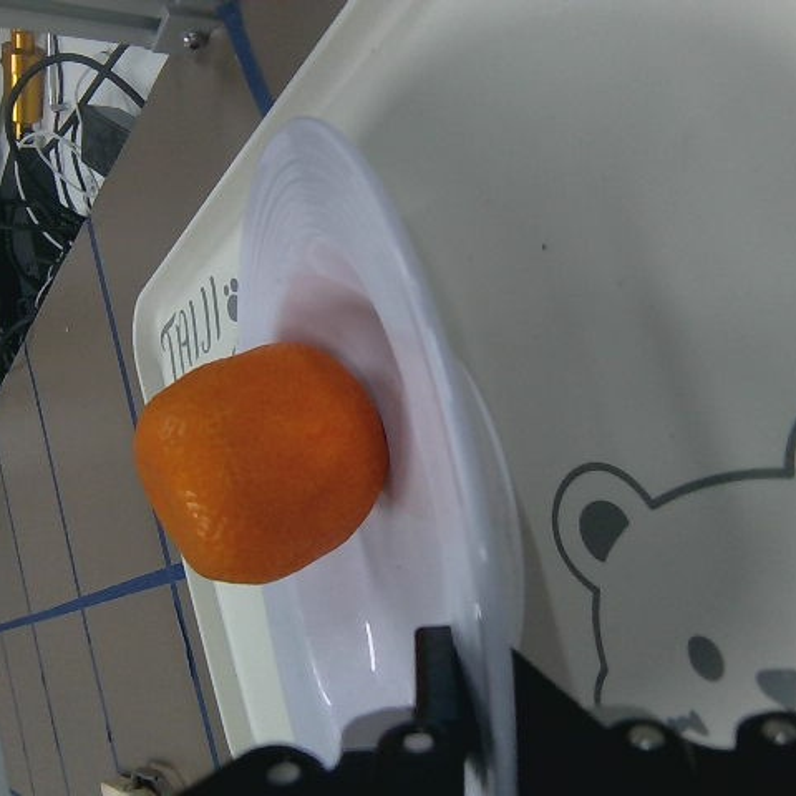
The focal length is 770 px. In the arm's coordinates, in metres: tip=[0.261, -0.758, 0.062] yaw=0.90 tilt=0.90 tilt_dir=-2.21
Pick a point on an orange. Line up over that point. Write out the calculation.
Orange: pixel (261, 451)
Spot straight below the gripper: (633, 612)
Offset right in the picture ≈ -0.072 m
Offset up in the picture ≈ 0.040 m
Picture right, in the arm's axes = (cos(yaw), sin(yaw)) = (cos(0.90), sin(0.90)) = (0.622, 0.783)
Picture up, in the arm's axes = (-sin(yaw), cos(yaw)) = (-0.783, 0.622)
Move = offset right × picture right + offset up × picture up = -0.072 × (0.622, 0.783) + 0.040 × (-0.783, 0.622) = (-0.076, -0.031) m
New position = tip + move = (0.261, -0.758) + (-0.076, -0.031) = (0.185, -0.789) m
Distance to move = √((-0.076)² + (-0.031)²) = 0.082 m
Lined up to begin with (within 0.02 m)? 0.082 ≥ 0.02, so no
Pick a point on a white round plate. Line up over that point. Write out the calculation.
White round plate: pixel (330, 272)
Spot straight below the gripper: (633, 612)
Offset right in the picture ≈ -0.079 m
Offset up in the picture ≈ 0.088 m
Picture right, in the arm's axes = (cos(yaw), sin(yaw)) = (cos(0.90), sin(0.90)) = (0.622, 0.783)
Picture up, in the arm's axes = (-sin(yaw), cos(yaw)) = (-0.783, 0.622)
Move = offset right × picture right + offset up × picture up = -0.079 × (0.622, 0.783) + 0.088 × (-0.783, 0.622) = (-0.118, -0.007) m
New position = tip + move = (0.261, -0.758) + (-0.118, -0.007) = (0.143, -0.765) m
Distance to move = √((-0.118)² + (-0.007)²) = 0.118 m
Lined up to begin with (within 0.02 m)? 0.118 ≥ 0.02, so no
